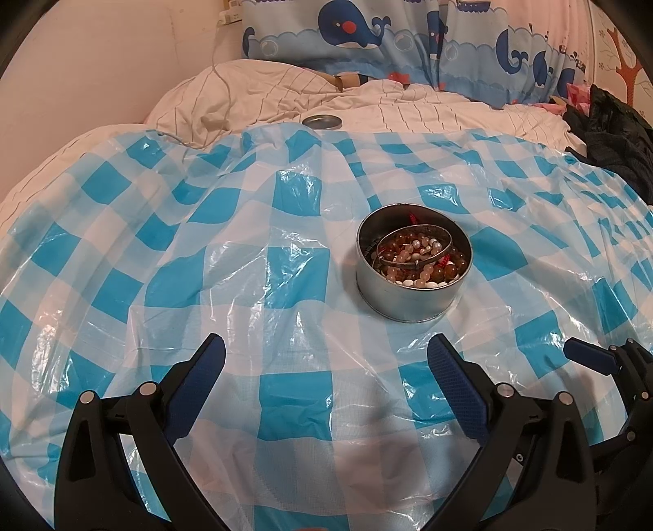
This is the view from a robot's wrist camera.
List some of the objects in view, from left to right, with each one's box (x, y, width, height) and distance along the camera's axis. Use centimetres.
- round metal lid: [302, 114, 40, 16]; 56.3 cm
- round metal tin: [356, 203, 117, 120]; 18.5 cm

